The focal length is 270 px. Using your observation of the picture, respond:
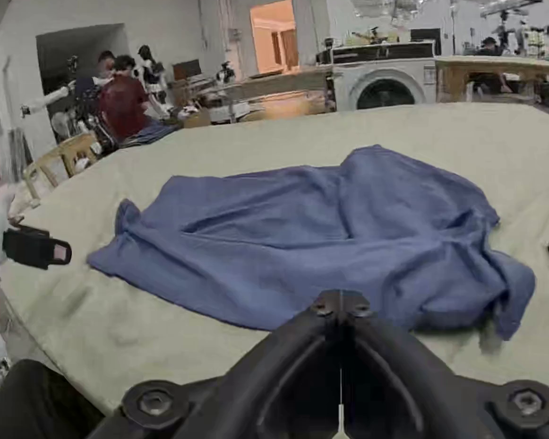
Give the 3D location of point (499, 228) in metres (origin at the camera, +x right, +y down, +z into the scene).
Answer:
(0.302, 0.025, 0.279)

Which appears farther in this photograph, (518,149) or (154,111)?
(154,111)

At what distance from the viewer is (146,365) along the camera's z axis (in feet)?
0.820

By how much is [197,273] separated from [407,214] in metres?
0.288

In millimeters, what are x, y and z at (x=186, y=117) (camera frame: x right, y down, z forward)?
(-1023, -1077, 2785)

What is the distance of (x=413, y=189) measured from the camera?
0.356m

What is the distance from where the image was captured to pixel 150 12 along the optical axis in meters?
4.171

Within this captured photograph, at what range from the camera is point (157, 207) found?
0.543m

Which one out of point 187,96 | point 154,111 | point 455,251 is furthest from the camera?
point 187,96

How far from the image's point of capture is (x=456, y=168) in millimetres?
437

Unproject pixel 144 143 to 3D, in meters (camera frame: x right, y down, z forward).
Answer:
(-0.665, -0.344, 1.230)

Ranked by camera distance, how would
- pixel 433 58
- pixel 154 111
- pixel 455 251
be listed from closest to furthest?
1. pixel 455 251
2. pixel 433 58
3. pixel 154 111

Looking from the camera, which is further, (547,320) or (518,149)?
(518,149)

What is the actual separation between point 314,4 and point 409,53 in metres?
5.414

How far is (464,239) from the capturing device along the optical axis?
247mm

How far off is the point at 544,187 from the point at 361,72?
4.100 feet

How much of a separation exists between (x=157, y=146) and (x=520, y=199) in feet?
4.216

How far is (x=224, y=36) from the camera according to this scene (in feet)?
17.274

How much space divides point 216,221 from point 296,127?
61.7 cm

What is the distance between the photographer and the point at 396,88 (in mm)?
1281

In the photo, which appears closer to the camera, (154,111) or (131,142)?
(131,142)

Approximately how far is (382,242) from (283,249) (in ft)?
0.421

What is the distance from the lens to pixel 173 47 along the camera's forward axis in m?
4.889
